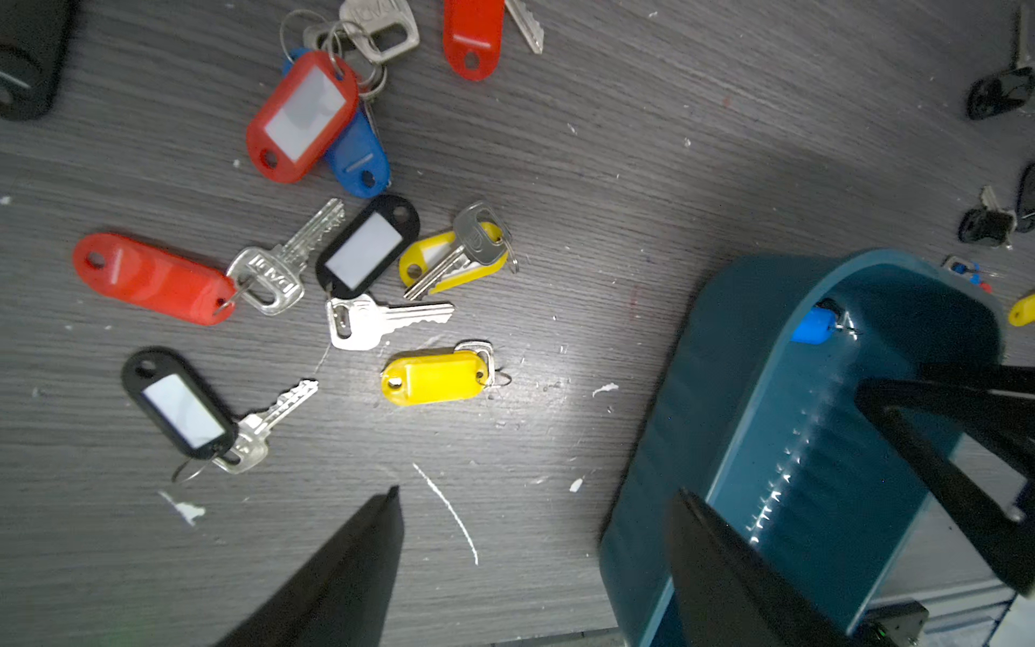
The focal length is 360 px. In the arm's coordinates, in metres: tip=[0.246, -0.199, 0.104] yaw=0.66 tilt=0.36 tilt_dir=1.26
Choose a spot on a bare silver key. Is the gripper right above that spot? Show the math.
Bare silver key: pixel (361, 322)
Going straight down, the gripper lands at: (472, 376)
Offset right in the picture ≈ -0.047 m
Offset up in the picture ≈ 0.029 m
Picture right, in the arm's axes = (cos(yaw), sin(yaw)) = (cos(0.66), sin(0.66)) = (0.790, 0.613)
Picture up, in the arm's axes = (-sin(yaw), cos(yaw)) = (-0.613, 0.790)
Move = offset right · picture right + offset up · picture up = -0.047 · (0.790, 0.613) + 0.029 · (-0.613, 0.790) = (-0.055, -0.006) m
New position = tip + move = (0.246, -0.199) + (-0.055, -0.006) = (0.191, -0.205) m
Distance to move = √((-0.055)² + (-0.006)²) = 0.055 m
Lined up (within 0.02 m)? 0.055 ≥ 0.02, so no
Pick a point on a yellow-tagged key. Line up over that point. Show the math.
Yellow-tagged key: pixel (433, 378)
Going straight down, the gripper lands at: (472, 376)
Offset right in the picture ≈ -0.019 m
Offset up in the picture ≈ 0.002 m
Picture right, in the arm's axes = (cos(yaw), sin(yaw)) = (cos(0.66), sin(0.66)) = (0.790, 0.613)
Picture up, in the arm's axes = (-sin(yaw), cos(yaw)) = (-0.613, 0.790)
Move = offset right · picture right + offset up · picture up = -0.019 · (0.790, 0.613) + 0.002 · (-0.613, 0.790) = (-0.016, -0.010) m
New position = tip + move = (0.246, -0.199) + (-0.016, -0.010) = (0.230, -0.209) m
Distance to move = √((-0.016)² + (-0.010)²) = 0.019 m
Lined up already (within 0.02 m)? 0.019 < 0.02, so yes
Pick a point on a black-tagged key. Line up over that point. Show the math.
Black-tagged key: pixel (167, 389)
Going straight down, the gripper lands at: (472, 376)
Offset right in the picture ≈ -0.121 m
Offset up in the picture ≈ 0.009 m, ignoring height (the point only appears below the landing spot because of the viewpoint)
Picture right, in the arm's axes = (cos(yaw), sin(yaw)) = (cos(0.66), sin(0.66)) = (0.790, 0.613)
Picture up, in the arm's axes = (-sin(yaw), cos(yaw)) = (-0.613, 0.790)
Move = offset right · picture right + offset up · picture up = -0.121 · (0.790, 0.613) + 0.009 · (-0.613, 0.790) = (-0.101, -0.067) m
New position = tip + move = (0.246, -0.199) + (-0.101, -0.067) = (0.145, -0.266) m
Distance to move = √((-0.101)² + (-0.067)²) = 0.121 m
Lined up already (within 0.02 m)? 0.121 ≥ 0.02, so no
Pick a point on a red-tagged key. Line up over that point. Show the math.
Red-tagged key: pixel (127, 270)
Going straight down, the gripper lands at: (472, 376)
Offset right in the picture ≈ -0.121 m
Offset up in the picture ≈ 0.055 m
Picture right, in the arm's axes = (cos(yaw), sin(yaw)) = (cos(0.66), sin(0.66)) = (0.790, 0.613)
Picture up, in the arm's axes = (-sin(yaw), cos(yaw)) = (-0.613, 0.790)
Move = offset right · picture right + offset up · picture up = -0.121 · (0.790, 0.613) + 0.055 · (-0.613, 0.790) = (-0.129, -0.031) m
New position = tip + move = (0.246, -0.199) + (-0.129, -0.031) = (0.117, -0.230) m
Distance to move = √((-0.129)² + (-0.031)²) = 0.133 m
Lined up already (within 0.02 m)? 0.133 ≥ 0.02, so no
